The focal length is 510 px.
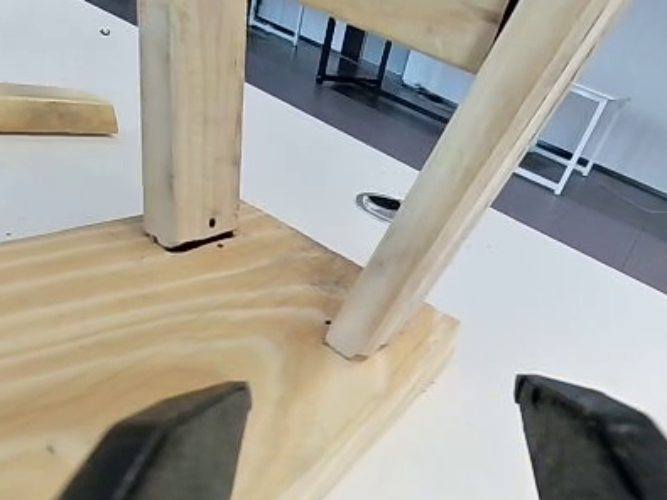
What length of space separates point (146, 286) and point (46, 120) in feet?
0.68

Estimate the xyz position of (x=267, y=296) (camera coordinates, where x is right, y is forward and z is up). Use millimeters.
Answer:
(-26, 212, -19)

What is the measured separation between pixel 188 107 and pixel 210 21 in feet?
0.10

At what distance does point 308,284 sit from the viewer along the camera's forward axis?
0.742 ft

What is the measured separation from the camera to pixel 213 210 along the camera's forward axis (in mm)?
236

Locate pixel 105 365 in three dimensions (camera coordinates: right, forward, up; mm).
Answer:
(-69, 164, -36)

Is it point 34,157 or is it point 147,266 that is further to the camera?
point 34,157

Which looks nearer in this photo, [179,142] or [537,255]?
[179,142]

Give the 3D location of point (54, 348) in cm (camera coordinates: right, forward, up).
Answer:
(-8.4, 16.7, -3.1)

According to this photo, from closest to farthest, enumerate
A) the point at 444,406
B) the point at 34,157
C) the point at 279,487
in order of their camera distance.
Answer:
1. the point at 279,487
2. the point at 444,406
3. the point at 34,157

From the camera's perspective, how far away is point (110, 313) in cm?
18.6

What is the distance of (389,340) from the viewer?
0.20 m

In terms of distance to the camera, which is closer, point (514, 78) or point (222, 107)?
point (514, 78)

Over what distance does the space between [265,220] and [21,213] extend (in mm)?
114

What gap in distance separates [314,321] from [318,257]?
52mm

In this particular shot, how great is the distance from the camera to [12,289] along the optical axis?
0.19 metres

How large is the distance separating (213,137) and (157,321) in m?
0.08

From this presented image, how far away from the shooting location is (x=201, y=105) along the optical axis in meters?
0.22

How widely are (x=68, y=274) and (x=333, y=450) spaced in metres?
0.12

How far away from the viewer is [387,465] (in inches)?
6.94

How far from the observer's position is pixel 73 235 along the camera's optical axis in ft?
0.73

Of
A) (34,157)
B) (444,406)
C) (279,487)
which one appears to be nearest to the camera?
(279,487)

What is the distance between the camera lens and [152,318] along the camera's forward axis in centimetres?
18.7
